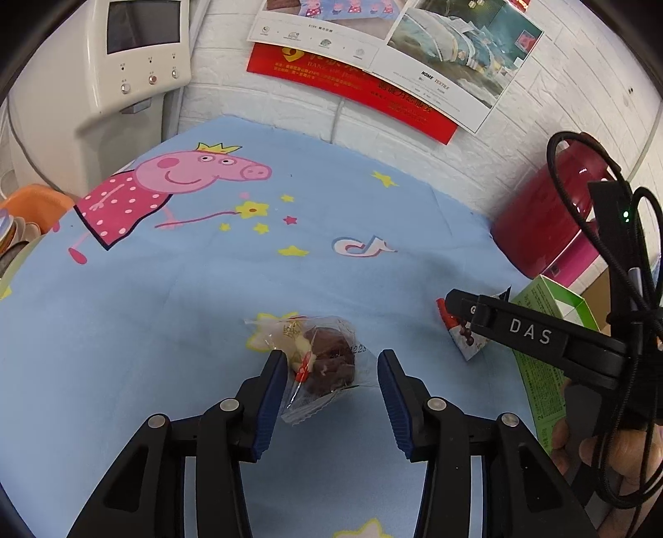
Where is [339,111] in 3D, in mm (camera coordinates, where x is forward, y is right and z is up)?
(346, 12, 298)

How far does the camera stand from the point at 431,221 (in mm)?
324

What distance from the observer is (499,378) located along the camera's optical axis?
0.187 metres

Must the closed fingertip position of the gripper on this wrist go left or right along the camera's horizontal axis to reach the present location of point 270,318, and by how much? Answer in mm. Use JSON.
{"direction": "left", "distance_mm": 38}

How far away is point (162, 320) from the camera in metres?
0.125

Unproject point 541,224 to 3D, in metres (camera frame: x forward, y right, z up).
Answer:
(0.317, 0.355, 0.114)

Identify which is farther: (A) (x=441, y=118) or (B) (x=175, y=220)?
(A) (x=441, y=118)

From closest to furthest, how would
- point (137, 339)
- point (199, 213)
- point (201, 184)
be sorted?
1. point (137, 339)
2. point (199, 213)
3. point (201, 184)

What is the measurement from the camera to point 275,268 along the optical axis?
0.178 m

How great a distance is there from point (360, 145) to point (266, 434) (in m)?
0.442

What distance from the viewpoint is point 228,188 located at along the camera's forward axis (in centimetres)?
22.0

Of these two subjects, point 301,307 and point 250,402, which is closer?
point 250,402

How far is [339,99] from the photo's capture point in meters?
0.331

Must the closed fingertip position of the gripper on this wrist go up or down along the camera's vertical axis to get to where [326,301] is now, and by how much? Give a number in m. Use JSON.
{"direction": "up", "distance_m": 0.028}

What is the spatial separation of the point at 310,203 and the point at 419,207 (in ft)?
0.572

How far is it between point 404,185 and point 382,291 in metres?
0.253

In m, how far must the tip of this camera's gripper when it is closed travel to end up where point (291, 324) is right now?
0.035

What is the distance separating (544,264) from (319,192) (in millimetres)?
424

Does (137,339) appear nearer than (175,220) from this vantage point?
Yes

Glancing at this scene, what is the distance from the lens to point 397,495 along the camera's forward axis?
0.106 m

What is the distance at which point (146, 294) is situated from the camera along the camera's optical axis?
12.9 cm

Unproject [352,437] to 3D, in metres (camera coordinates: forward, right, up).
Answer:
(0.123, 0.011, -0.080)

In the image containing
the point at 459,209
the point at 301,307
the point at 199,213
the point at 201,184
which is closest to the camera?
the point at 301,307

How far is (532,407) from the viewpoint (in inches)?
6.90

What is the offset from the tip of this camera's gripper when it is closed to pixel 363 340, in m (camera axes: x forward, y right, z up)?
(0.035, 0.020, 0.002)

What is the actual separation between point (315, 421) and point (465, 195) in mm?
478

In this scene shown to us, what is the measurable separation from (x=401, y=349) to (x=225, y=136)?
0.358 m
